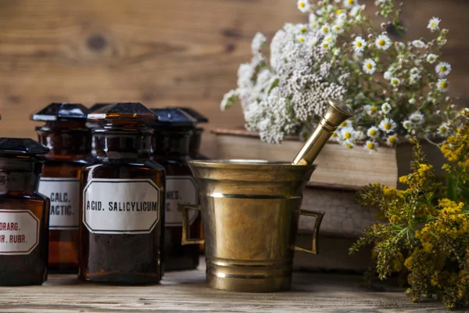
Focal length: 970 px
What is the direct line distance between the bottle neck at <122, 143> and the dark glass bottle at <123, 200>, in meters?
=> about 0.046 m
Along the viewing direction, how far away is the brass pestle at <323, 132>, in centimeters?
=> about 77.8 cm
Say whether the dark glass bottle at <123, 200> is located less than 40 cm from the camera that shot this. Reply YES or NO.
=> NO
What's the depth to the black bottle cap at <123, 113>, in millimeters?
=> about 764 mm
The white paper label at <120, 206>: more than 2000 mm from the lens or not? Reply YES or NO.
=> NO
